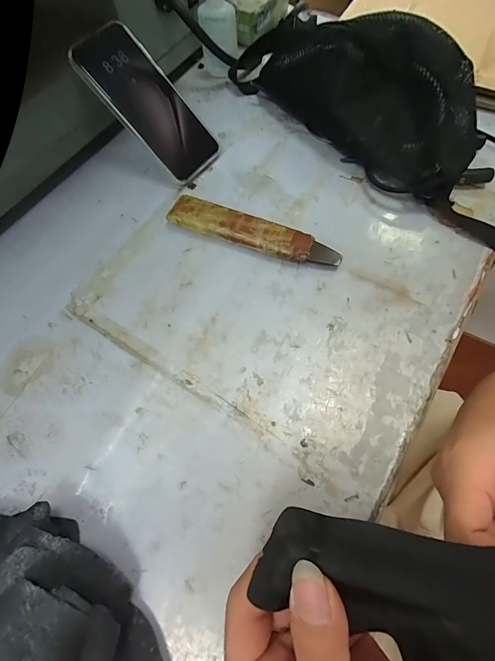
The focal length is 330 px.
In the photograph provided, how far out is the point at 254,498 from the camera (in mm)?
259

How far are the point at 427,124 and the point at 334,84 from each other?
0.11 m

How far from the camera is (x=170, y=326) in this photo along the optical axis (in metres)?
0.32

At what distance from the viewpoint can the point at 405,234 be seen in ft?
1.14

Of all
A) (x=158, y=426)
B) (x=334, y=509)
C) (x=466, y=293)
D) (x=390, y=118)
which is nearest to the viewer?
(x=334, y=509)

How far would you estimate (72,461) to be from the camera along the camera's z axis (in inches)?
10.75

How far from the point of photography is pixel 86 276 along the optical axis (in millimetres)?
347

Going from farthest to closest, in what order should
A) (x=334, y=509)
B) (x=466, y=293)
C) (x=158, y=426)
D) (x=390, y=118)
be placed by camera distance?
(x=390, y=118)
(x=466, y=293)
(x=158, y=426)
(x=334, y=509)

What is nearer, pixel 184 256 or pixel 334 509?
pixel 334 509

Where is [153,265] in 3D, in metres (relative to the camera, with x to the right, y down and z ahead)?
(-0.100, -0.069, 0.351)

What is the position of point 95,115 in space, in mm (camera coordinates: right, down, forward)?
(-171, -241, 371)

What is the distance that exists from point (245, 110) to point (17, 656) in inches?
21.86

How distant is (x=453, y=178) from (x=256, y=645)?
40.4cm

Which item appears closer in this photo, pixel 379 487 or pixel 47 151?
pixel 379 487

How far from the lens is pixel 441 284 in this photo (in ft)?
1.06

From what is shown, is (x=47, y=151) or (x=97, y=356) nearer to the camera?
(x=97, y=356)

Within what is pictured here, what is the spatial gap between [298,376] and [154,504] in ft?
0.51

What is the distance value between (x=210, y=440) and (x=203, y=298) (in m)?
0.14

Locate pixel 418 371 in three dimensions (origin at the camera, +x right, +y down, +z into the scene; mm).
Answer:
(151, 36, 291)

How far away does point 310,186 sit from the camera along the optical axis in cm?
38.4

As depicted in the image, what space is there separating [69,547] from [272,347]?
21.1 centimetres

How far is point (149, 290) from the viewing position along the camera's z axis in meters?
0.34

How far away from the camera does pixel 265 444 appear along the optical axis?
27.4 cm
